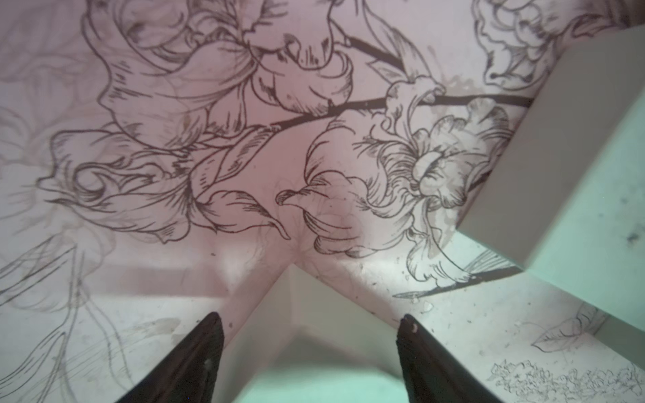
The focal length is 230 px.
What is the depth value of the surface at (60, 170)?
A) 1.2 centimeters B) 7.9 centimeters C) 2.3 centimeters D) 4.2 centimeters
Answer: B) 7.9 centimeters
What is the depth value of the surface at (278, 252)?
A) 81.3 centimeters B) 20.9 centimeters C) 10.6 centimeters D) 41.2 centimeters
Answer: C) 10.6 centimeters
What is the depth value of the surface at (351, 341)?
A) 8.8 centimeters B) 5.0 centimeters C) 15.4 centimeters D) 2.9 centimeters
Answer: A) 8.8 centimeters
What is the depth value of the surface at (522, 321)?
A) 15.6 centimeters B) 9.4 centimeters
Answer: A) 15.6 centimeters
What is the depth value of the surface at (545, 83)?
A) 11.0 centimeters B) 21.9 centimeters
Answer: A) 11.0 centimeters
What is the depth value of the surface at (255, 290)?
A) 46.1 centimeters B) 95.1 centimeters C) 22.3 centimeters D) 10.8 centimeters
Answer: D) 10.8 centimeters
